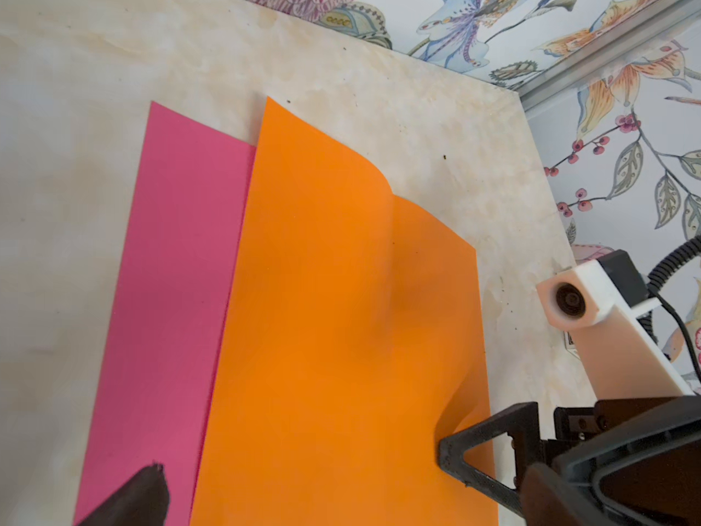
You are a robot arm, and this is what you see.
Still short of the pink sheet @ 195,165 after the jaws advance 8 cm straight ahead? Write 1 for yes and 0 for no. 1
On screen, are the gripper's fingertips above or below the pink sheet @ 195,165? Below.
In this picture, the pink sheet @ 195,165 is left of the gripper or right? Left.
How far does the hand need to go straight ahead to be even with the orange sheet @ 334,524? 0.035 m.
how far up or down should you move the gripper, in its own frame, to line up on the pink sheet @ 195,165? Up 0.058 m.
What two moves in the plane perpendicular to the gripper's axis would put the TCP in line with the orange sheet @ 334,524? Left 0.005 m, then down 0.072 m.
